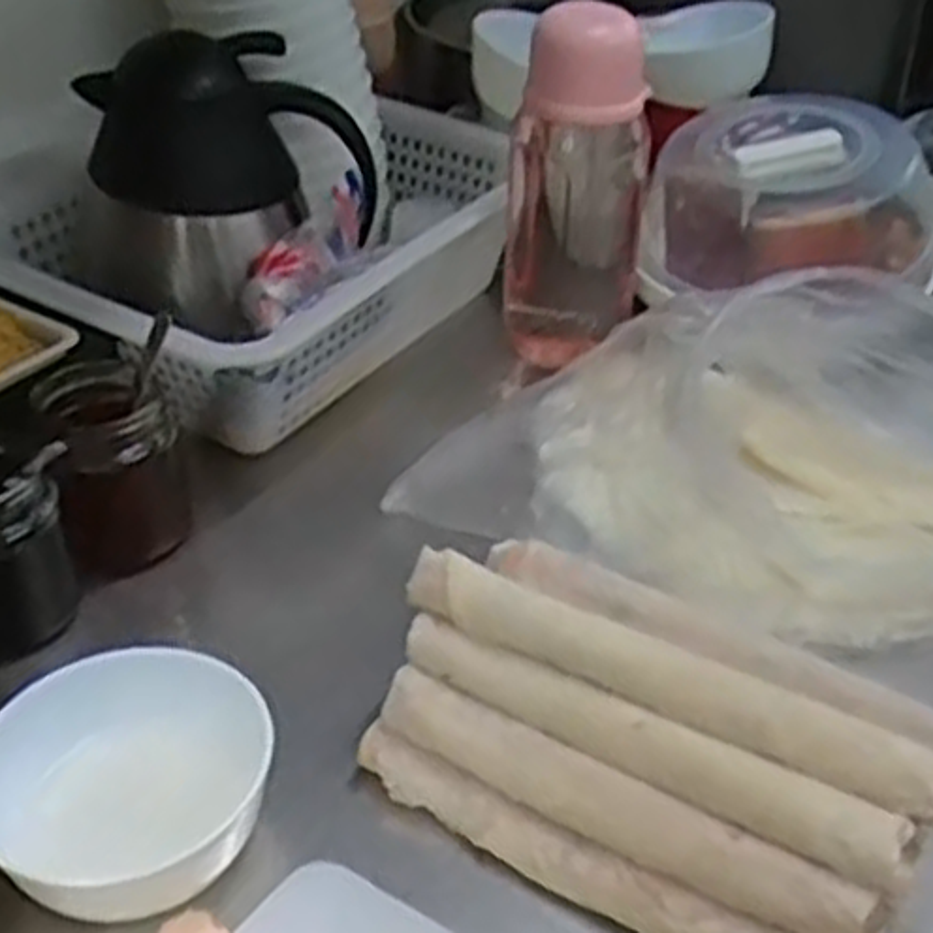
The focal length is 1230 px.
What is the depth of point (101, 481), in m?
0.571
